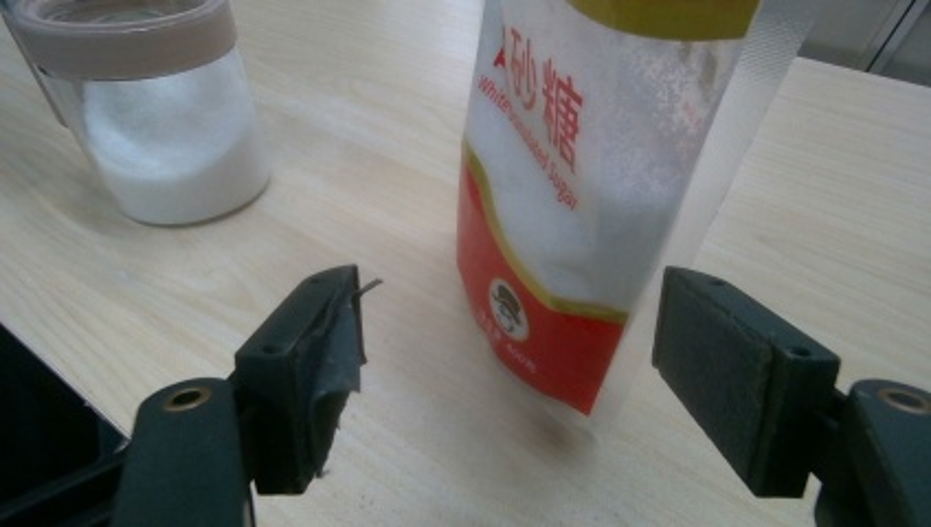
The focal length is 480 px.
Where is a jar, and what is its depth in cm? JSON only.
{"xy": [165, 121], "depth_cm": 20.3}
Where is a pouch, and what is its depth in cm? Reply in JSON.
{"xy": [593, 207], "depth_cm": 11.6}
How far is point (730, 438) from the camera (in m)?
0.078
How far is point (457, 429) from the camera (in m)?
0.170
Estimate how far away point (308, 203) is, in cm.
26.0
